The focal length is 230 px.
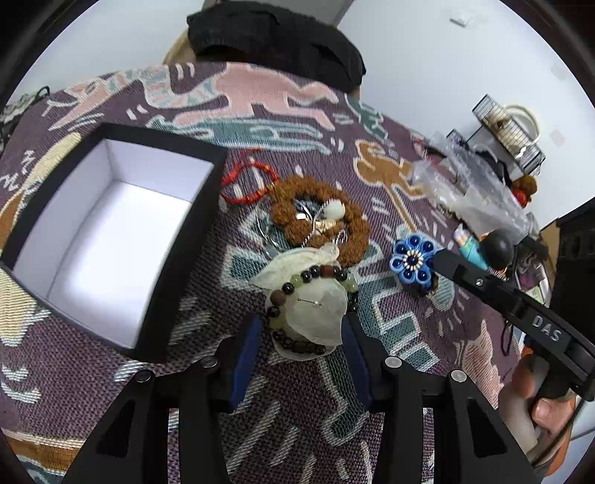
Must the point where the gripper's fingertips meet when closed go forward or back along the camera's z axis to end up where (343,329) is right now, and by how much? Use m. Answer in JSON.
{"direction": "back", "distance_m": 0.018}

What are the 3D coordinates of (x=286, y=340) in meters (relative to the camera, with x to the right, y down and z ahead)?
(-0.008, 0.050, 0.134)

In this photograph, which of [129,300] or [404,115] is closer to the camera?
[129,300]

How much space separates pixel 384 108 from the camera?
90.0 cm

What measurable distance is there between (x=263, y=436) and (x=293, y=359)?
0.06m

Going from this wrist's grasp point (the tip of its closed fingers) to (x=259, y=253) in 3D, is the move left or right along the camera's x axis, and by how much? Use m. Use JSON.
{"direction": "left", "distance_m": 0.029}

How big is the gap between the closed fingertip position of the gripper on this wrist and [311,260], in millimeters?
40

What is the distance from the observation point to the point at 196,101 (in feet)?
0.73

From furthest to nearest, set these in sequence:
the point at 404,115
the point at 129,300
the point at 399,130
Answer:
the point at 404,115, the point at 399,130, the point at 129,300

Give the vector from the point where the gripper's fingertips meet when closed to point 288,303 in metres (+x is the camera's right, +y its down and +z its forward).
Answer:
(-0.007, -0.008, 0.006)

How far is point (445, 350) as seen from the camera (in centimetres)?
18.5

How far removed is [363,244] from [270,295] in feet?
0.31

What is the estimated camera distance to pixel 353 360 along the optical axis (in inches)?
3.62

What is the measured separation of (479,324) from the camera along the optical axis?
236 millimetres

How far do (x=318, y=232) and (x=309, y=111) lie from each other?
0.25 meters

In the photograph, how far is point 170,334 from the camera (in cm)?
11.0

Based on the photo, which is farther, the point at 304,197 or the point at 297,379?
the point at 304,197

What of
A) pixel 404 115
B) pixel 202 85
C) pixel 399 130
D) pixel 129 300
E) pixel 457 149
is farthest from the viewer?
pixel 404 115

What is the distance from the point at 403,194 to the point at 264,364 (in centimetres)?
28.2

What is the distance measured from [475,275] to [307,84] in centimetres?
36.8

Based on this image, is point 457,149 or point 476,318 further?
point 457,149

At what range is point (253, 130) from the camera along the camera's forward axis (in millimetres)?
229

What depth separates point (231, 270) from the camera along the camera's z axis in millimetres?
148

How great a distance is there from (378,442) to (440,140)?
18.17 inches

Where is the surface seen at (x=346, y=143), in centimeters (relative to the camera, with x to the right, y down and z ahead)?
(6.7, -16.5, 29.4)

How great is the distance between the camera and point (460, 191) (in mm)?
299

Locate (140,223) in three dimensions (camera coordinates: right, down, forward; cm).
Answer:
(-11.3, -2.5, 13.3)
